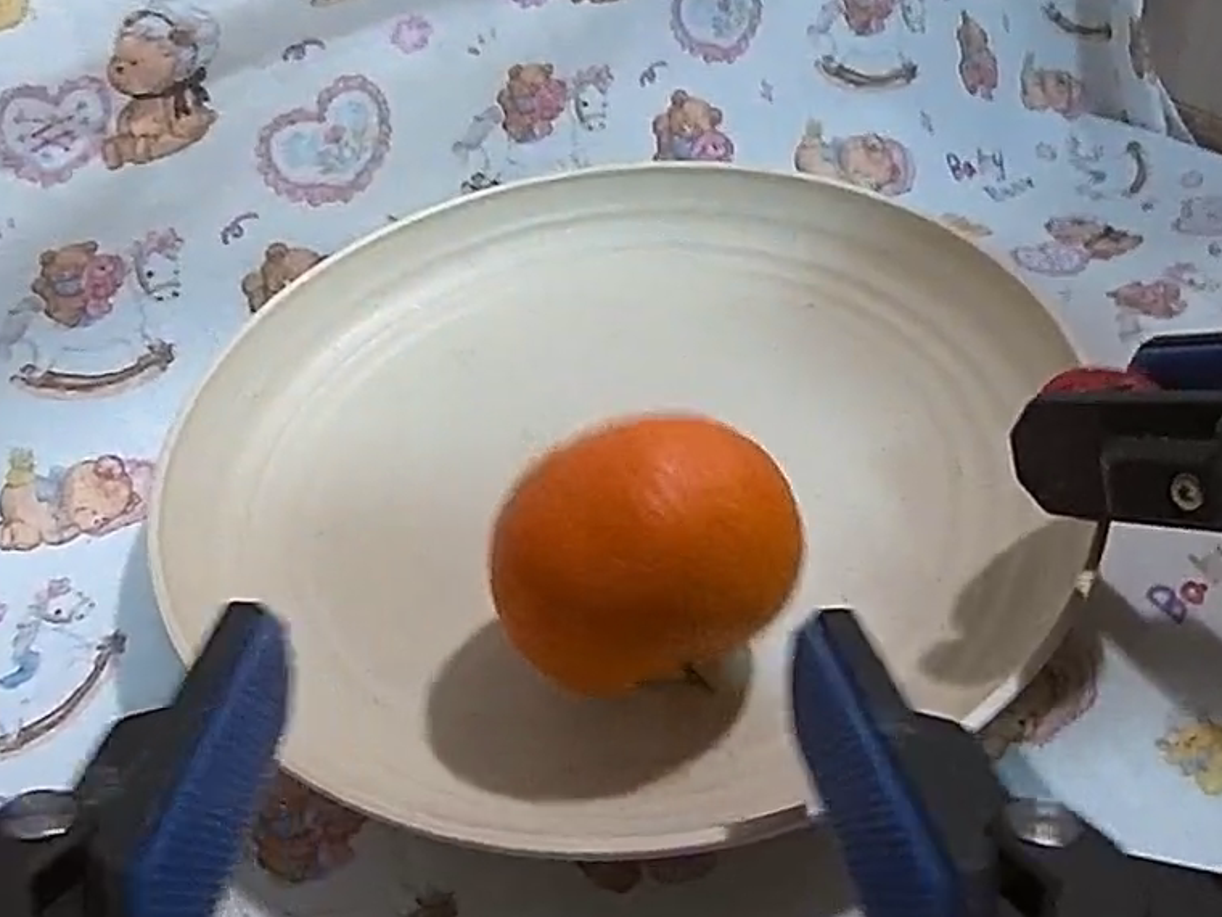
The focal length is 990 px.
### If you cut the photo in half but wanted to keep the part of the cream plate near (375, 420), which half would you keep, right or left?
left

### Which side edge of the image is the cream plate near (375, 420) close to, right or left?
left

